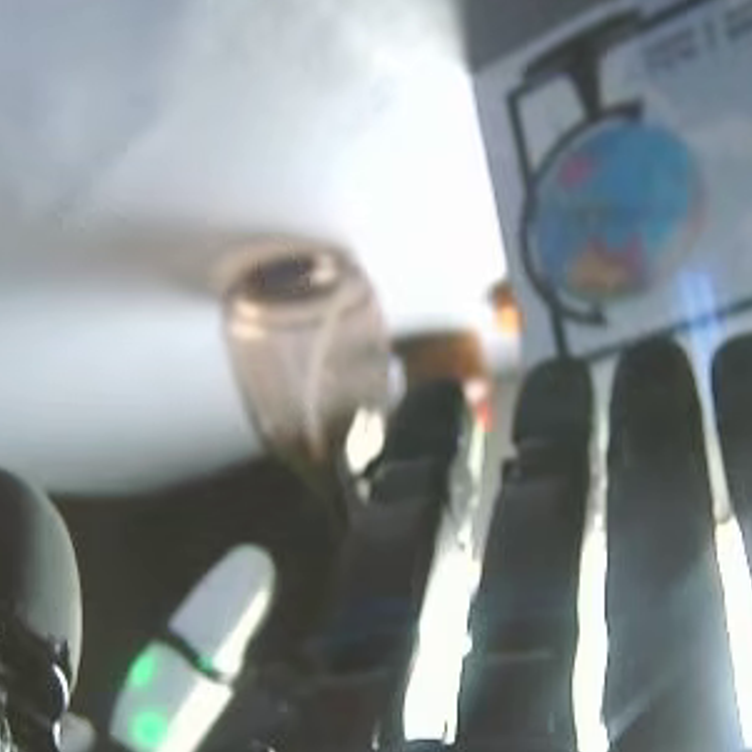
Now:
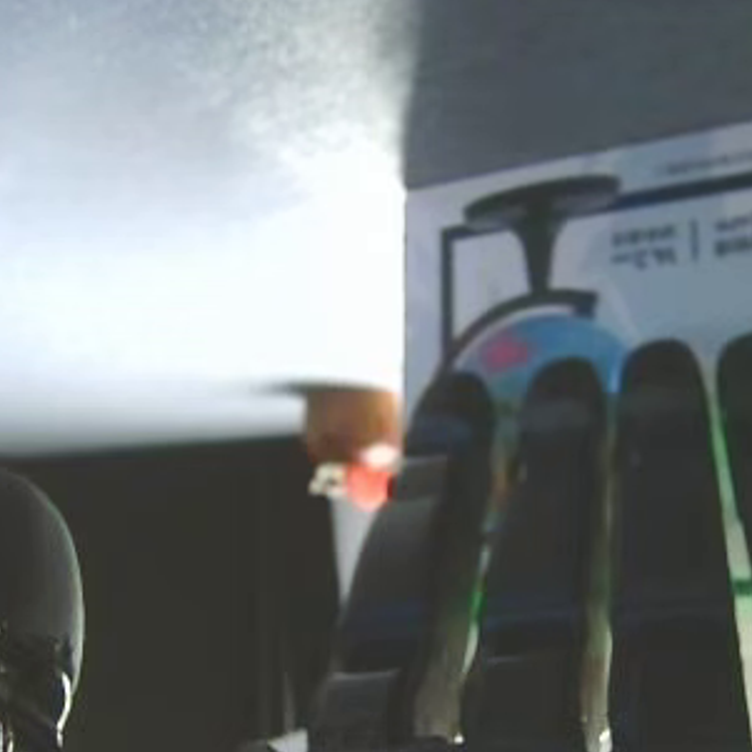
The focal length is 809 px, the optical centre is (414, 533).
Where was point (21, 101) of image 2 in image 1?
[181, 50]
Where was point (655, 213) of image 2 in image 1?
[675, 23]
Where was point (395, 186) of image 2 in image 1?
[462, 70]
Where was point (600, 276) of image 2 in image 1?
[641, 83]
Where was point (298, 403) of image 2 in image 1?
[397, 368]
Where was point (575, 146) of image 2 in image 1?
out of view
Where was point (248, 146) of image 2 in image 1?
[346, 57]
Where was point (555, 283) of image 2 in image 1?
[606, 101]
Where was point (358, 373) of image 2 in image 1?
[447, 314]
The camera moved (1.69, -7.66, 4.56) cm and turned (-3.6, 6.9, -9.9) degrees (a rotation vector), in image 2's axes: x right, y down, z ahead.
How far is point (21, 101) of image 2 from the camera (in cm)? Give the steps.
Same point in image 1: (181, 50)
Lens distortion: small
Corrected for the turn = (181, 50) rotated by (3.6, -6.9, 9.9) degrees = (159, -87)
Parallax in y = -87 − 101 = -188 px
Pixels from centre = -87 − 533 = -620 px
Depth = (focal length × move down − pixels from centre × move ahead) ÷ parallax = (809 × (-7.66) − (-620) × 4.56) ÷ (-188) = (-6196.94 − (-2827.2)) ÷ (-188) = -3369.74 ÷ (-188) = 17.9 cm
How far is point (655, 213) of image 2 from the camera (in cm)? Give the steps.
Same point in image 1: (675, 23)
Lens distortion: small
Corrected for the turn = (675, 23) rotated by (3.6, -6.9, 9.9) degrees = (667, 16)
Parallax in y = 16 − 213 = -197 px
Pixels from centre = 16 − 533 = -517 px
Depth = (focal length × move down − pixels from centre × move ahead) ÷ parallax = (809 × (-7.66) − (-517) × 4.56) ÷ (-197) = (-6196.94 − (-2357.52)) ÷ (-197) = -3839.42 ÷ (-197) = 19.5 cm
